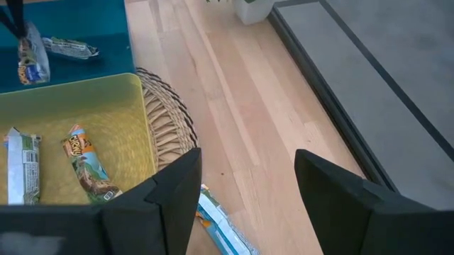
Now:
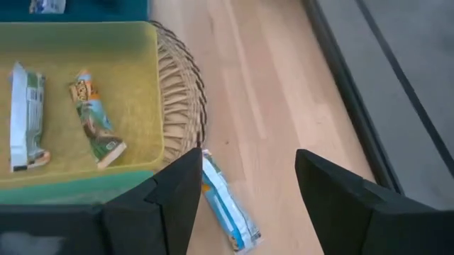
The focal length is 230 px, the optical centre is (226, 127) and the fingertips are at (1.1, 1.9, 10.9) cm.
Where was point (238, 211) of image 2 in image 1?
[241, 243]
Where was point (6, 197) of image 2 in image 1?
out of view
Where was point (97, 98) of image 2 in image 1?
[91, 150]
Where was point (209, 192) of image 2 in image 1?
[210, 227]
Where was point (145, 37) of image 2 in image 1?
[130, 86]
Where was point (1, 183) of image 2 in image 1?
out of view
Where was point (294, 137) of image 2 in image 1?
[286, 158]
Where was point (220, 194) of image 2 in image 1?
[221, 228]
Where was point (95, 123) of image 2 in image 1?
[91, 175]
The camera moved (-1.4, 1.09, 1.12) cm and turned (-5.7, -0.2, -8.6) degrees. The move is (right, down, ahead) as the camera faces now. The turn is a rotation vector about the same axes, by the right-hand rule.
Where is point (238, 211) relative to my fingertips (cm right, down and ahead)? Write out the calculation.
In image 1: (241, 243)
Lens distortion: small
Without the rotation = (241, 243) rotated by (5.7, 0.2, 8.6) degrees = (226, 217)
Shift in x = 226 - 238 = -12 px
Pixels from centre = 226 - 226 = 0 px
Depth = (focal length × move right - pixels from centre × move ahead) / shift = (230 × (-1.4) - 0 × 1.12) / (-12) = (-322 - 0) / (-12) = -322 / (-12) = 26.8 cm
Right of the camera = (x - centre x) × depth / focal length = (238 - 226) × 26.8 / 230 = 1.4 cm
Down from the camera = (y - centre y) × depth / focal length = (211 - 127) × 26.8 / 230 = 9.8 cm
From the fingertips = (right, down, depth) - fingertips = (1.4, 9.8, 26.8) - (1.1, 1.9, 10.9) = (0.3, 7.9, 15.9) cm
Would the fingertips close on that exact spot? no
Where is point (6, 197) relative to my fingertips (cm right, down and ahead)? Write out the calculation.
In image 1: out of view, so can't triangulate
Depth by eye ≈ 21.1 cm
Right of the camera ≈ -20.4 cm
Down from the camera ≈ 6.5 cm
From the fingertips = (right, down, depth) - fingertips = (-20.4, 6.5, 21.1) - (1.1, 1.9, 10.9) = (-21.5, 4.6, 10.2) cm
Would the fingertips close on that exact spot? no
